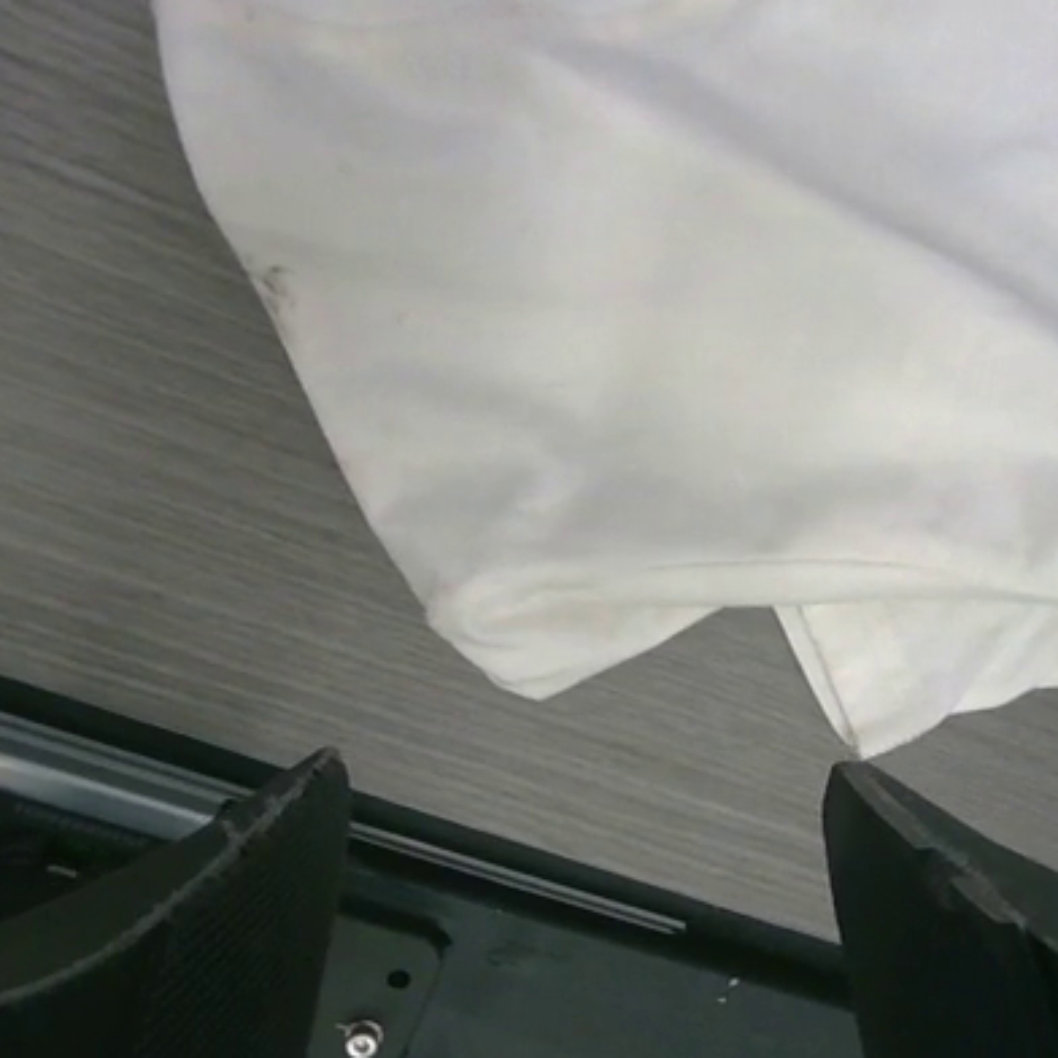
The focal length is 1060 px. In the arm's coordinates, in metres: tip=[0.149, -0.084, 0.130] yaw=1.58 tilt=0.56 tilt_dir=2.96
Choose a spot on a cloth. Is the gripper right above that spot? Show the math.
Cloth: at (1021, 344)
Spot straight below the gripper: (541, 572)
Offset right in the image ≈ 0.116 m
Offset up in the image ≈ 0.054 m
Image right, in the arm's axes = (cos(yaw), sin(yaw)) = (cos(1.58), sin(1.58)) = (-0.009, 1.000)
Image up, in the arm's axes = (-sin(yaw), cos(yaw)) = (-1.000, -0.009)
Move = offset right · image right + offset up · image up = 0.116 · (-0.009, 1.000) + 0.054 · (-1.000, -0.009) = (-0.055, 0.116) m
Target = tip + move = (0.149, -0.084) + (-0.055, 0.116) = (0.094, 0.032) m
Length of the move = √((-0.055)² + 0.116²) = 0.128 m
Lined up (within 0.02 m)? 0.128 ≥ 0.02, so no
